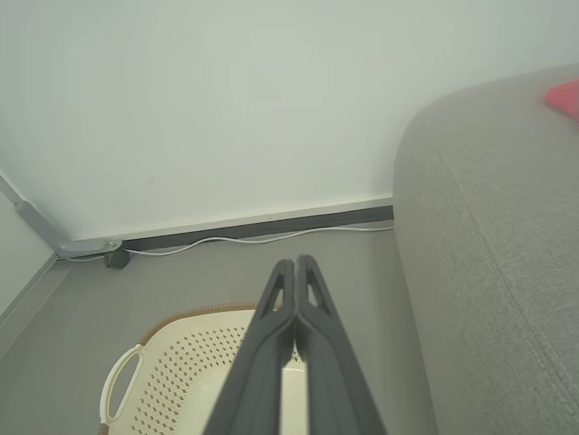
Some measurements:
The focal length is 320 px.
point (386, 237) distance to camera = 780 millimetres.
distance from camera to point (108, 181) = 851 millimetres.
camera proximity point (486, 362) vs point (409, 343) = Point (486, 362).
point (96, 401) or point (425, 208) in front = Point (425, 208).
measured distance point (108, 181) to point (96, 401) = 526 millimetres.
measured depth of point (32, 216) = 894 millimetres.
